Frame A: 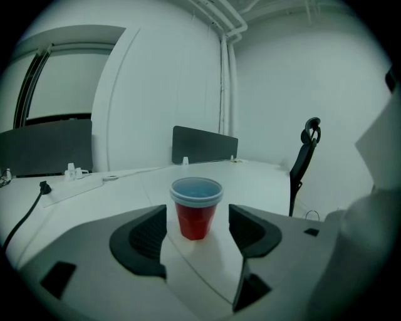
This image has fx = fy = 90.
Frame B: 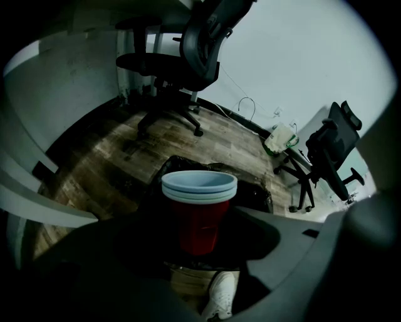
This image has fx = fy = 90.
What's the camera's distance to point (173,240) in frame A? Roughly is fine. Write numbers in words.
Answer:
one hundred fifteen millimetres
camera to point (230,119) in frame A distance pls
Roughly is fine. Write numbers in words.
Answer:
one thousand one hundred nineteen millimetres
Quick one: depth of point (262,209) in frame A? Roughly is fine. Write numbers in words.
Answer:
one hundred ninety-eight millimetres
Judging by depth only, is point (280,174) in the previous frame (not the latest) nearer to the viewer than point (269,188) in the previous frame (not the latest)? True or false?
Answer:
false
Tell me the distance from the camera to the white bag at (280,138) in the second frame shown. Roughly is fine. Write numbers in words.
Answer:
seven hundred sixty-four millimetres
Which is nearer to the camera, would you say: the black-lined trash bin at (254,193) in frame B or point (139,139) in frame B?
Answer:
the black-lined trash bin at (254,193) in frame B
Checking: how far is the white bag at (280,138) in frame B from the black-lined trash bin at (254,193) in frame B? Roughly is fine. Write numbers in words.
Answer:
nine hundred eight millimetres
